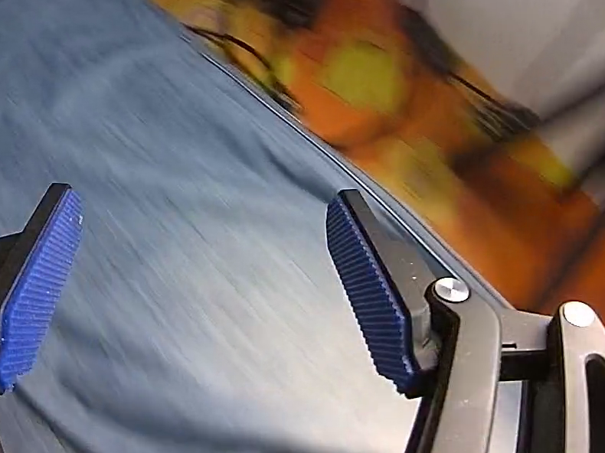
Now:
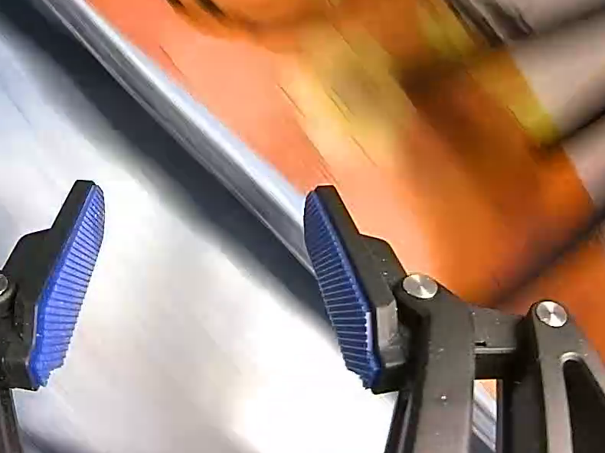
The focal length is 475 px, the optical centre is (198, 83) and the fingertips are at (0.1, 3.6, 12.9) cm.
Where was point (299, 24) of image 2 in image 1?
[374, 140]
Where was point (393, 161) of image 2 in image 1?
[453, 225]
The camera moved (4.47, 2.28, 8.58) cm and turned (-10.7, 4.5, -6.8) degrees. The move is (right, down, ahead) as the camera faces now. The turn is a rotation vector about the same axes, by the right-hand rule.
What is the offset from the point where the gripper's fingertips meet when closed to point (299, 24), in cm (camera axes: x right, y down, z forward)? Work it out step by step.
Same point in image 1: (374, 140)
Lens distortion: too large to triangulate
Estimated depth: about 23.3 cm
Right of the camera = (x - centre x) * depth / focal length = (299 - 198) * 23.3 / 475 = 5.0 cm
Down from the camera = (y - centre y) * depth / focal length = (24 - 83) * 23.3 / 475 = -2.9 cm
Offset = (right, down, depth) - fingertips = (5.0, -2.9, 23.3) - (0.1, 3.6, 12.9) = (4.9, -6.5, 10.4) cm
Between the fingers? no
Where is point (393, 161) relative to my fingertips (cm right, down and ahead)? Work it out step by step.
Same point in image 1: (453, 225)
Lens distortion: too large to triangulate
Estimated depth: about 20.5 cm
Right of the camera: about 9.0 cm
Down from the camera: about 3.6 cm
Offset = (right, down, depth) - fingertips = (9.0, 3.6, 20.5) - (0.1, 3.6, 12.9) = (8.9, 0.0, 7.6) cm
Between the fingers? no
